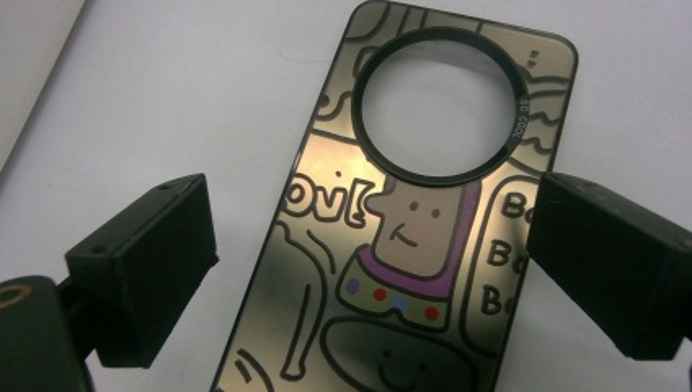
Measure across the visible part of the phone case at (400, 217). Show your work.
Actual span ≈ 7.6 cm
Endpoints: (286, 187), (524, 250)
Span in pixels = √((524 − 286)² + (250 − 187)²) = 246 px
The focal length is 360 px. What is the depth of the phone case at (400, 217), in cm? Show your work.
Distance = focal length × actual span ÷ span in pixels = 360 × 7.6 ÷ 246 = 11.1 cm
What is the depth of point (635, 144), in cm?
11.6
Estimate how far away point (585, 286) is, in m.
0.08
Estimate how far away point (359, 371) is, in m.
0.10
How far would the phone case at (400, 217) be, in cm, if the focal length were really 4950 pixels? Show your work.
Distance = focal length × actual span ÷ span in pixels = 4950 × 7.6 ÷ 246 = 152.9 cm
